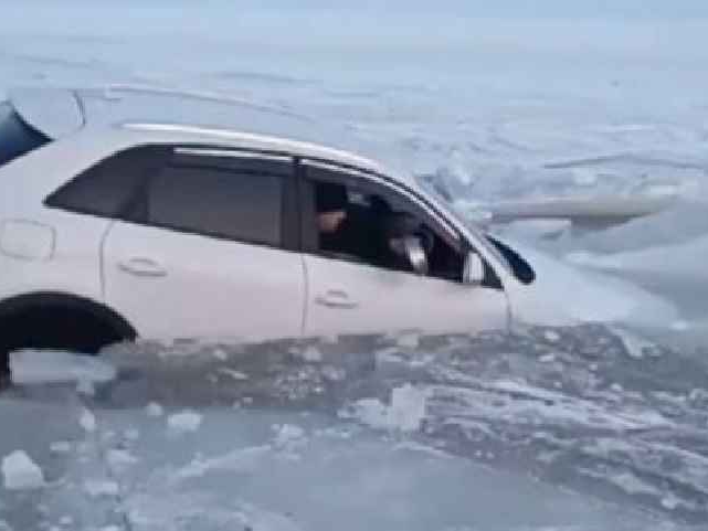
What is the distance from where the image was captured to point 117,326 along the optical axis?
6.67m

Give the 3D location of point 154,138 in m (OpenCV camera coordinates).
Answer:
(-0.89, -0.57, 6.80)

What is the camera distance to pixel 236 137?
6.88m

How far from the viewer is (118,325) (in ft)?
21.9

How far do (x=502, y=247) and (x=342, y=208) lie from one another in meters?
1.06

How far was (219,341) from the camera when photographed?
22.4ft

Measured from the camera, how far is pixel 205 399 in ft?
21.3

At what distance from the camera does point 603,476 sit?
19.6 feet

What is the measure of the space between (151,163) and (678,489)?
8.79 ft

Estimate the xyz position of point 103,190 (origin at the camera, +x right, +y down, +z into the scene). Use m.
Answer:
(-1.10, -0.33, 6.69)

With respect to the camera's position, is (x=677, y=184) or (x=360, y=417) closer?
(x=360, y=417)

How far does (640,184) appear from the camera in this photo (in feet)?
47.7

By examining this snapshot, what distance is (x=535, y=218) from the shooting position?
12560mm

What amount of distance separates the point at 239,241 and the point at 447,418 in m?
1.22

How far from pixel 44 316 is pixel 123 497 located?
1.41m

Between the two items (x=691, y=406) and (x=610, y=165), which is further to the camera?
(x=610, y=165)

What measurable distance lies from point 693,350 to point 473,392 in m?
1.42

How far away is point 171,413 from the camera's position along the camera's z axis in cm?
628

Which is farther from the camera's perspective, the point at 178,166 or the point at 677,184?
the point at 677,184

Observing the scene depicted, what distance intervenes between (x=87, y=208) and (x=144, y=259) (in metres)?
0.34

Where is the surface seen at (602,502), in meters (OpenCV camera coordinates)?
(0.92, 0.88, 5.64)
